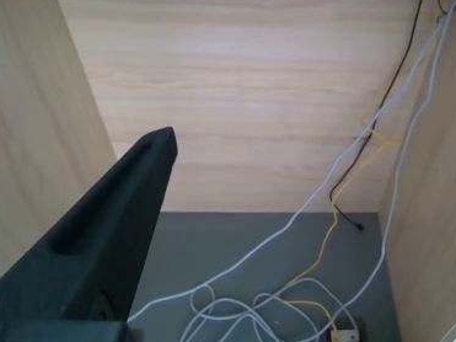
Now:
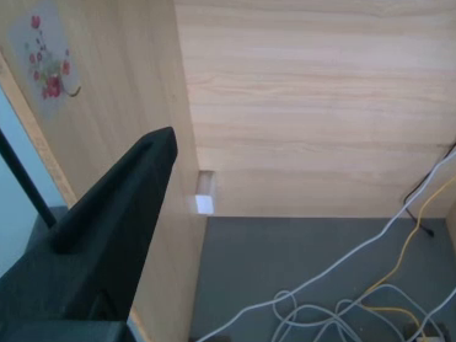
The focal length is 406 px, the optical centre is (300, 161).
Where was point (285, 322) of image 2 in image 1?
[200, 316]
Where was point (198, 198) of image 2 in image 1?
hidden
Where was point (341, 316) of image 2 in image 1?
[256, 310]
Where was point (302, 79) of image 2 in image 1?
[200, 71]
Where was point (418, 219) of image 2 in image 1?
[348, 214]
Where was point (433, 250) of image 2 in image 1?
[359, 244]
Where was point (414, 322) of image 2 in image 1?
[327, 315]
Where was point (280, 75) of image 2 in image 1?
[177, 68]
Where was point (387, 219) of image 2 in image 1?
[312, 213]
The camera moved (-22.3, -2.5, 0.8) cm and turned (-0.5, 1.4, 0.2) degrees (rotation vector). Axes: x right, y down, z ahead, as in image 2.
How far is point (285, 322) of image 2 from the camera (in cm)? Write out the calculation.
Same point in image 1: (200, 316)
Lens distortion: small
With the camera's turn undone = (200, 316) rotated by (0.5, -1.4, -0.2) degrees = (190, 313)
Parallax in x = 190 - 285 = -95 px
Pixels from centre = 190 - 300 = -110 px
Depth = (focal length · move right - pixels from centre · move ahead) / parallax = (406 · (-22.3) - (-110) · 0.8) / (-95) = (-9053.8 - (-88)) / (-95) = -8965.8 / (-95) = 94.4 cm
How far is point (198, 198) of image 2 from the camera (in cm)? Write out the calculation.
Same point in image 1: hidden, so can't triangulate
Depth by eye ≈ 92.9 cm
